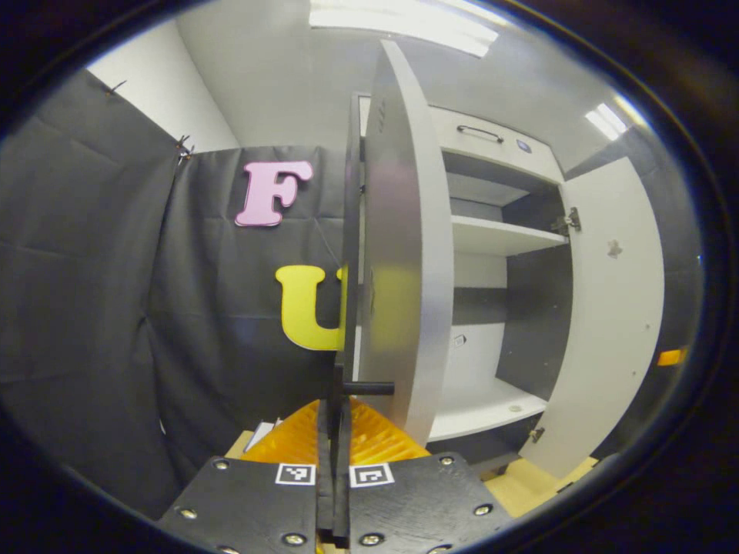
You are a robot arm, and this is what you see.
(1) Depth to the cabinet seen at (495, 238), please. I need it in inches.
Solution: Around 19.2 in.
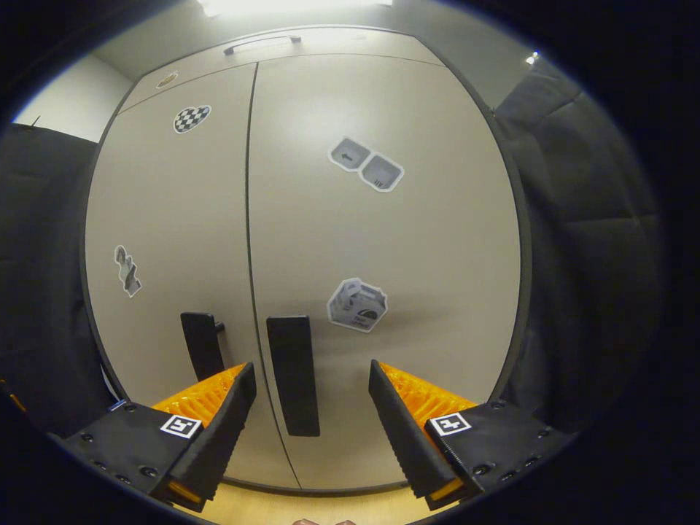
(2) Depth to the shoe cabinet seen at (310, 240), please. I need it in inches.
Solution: Around 7.3 in.
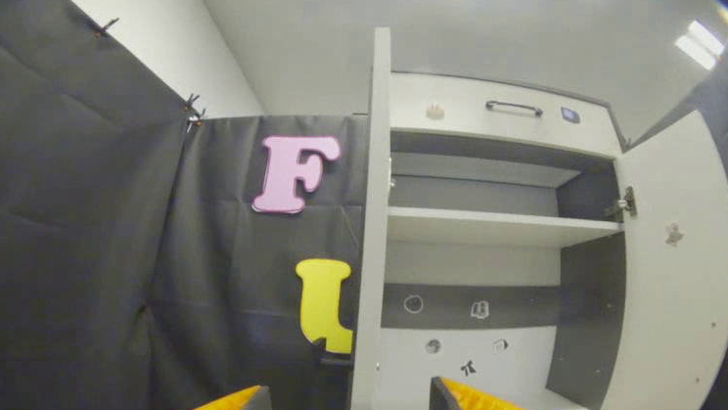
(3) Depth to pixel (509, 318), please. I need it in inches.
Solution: Around 28.4 in.
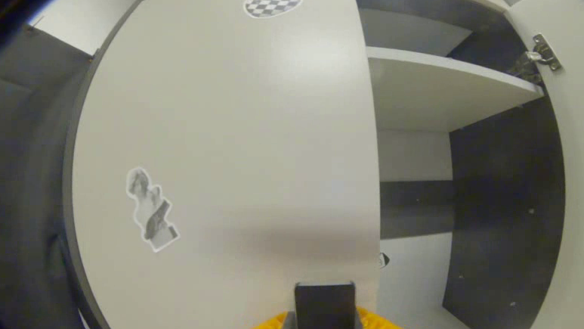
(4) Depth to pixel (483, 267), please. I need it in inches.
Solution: Around 12.3 in.
